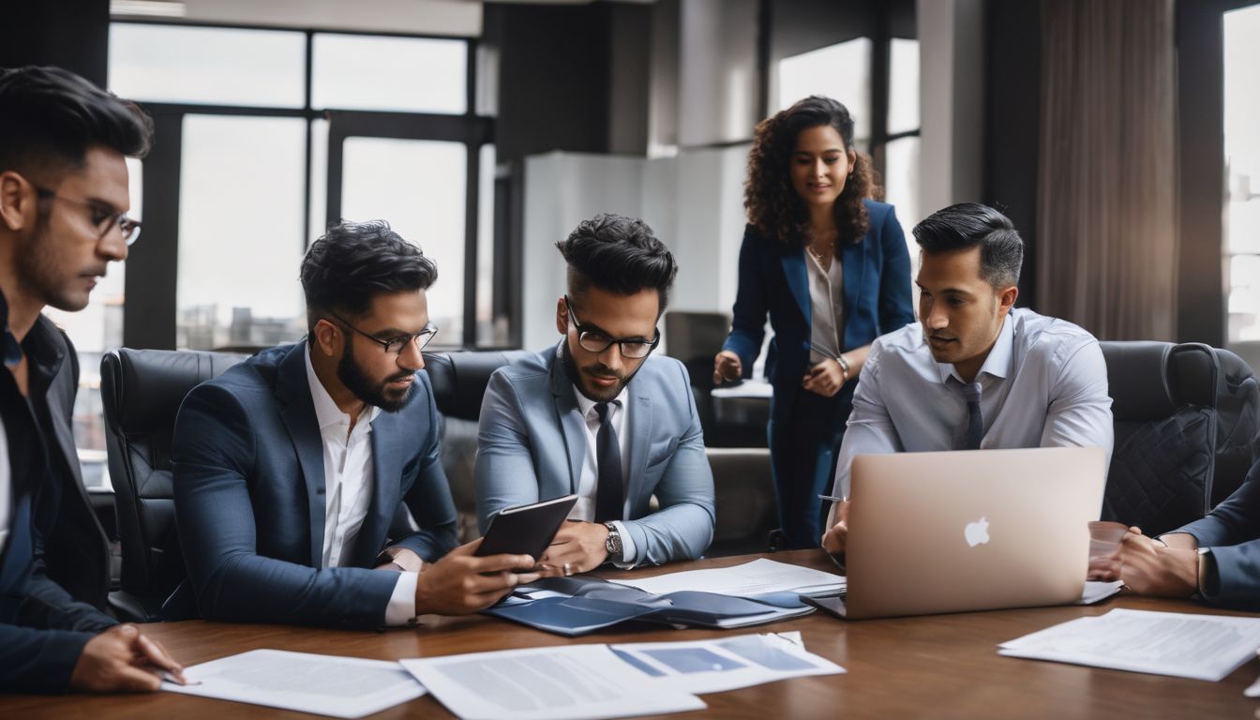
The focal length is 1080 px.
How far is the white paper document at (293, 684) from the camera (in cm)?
115.4
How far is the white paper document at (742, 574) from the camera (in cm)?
168.8
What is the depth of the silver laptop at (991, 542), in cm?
148.1
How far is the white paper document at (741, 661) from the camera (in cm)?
124.8
